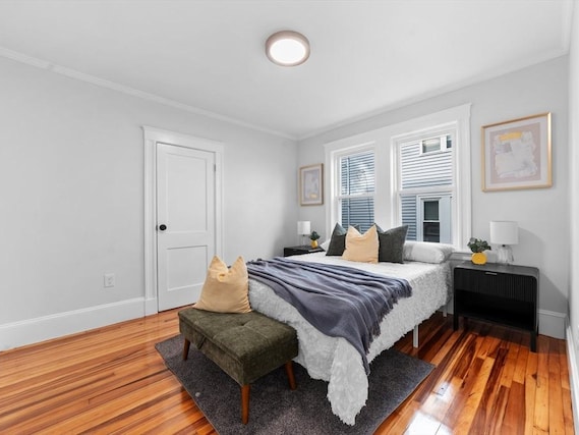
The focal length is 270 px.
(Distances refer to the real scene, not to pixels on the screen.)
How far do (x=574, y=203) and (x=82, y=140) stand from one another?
426cm

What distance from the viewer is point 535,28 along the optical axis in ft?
6.49

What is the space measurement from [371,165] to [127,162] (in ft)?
9.90

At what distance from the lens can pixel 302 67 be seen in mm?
2541

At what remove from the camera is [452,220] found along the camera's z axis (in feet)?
9.73

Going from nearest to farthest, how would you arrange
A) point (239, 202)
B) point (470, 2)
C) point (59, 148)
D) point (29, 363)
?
point (470, 2), point (29, 363), point (59, 148), point (239, 202)

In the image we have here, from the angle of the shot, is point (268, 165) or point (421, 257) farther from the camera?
point (268, 165)

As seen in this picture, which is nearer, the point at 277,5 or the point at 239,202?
the point at 277,5

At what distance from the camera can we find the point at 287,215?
15.2 ft

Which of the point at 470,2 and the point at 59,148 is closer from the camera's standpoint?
the point at 470,2

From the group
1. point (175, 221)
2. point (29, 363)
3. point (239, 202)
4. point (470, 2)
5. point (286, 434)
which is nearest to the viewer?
point (286, 434)

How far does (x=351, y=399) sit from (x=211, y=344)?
2.92ft

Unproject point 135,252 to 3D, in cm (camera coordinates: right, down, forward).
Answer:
(-170, 39, 312)

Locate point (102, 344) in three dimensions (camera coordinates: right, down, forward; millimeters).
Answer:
(-1640, 1121, 2472)

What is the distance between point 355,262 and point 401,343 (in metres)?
0.91

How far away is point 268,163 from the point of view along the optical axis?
435cm

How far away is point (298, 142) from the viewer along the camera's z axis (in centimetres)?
477

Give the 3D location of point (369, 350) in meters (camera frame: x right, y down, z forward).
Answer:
(0.50, 0.81, 1.64)

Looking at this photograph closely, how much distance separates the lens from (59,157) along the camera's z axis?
8.79 ft

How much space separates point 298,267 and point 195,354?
3.59 feet

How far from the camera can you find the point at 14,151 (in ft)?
8.13

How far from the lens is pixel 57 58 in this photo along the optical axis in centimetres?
250

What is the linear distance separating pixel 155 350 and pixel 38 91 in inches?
101
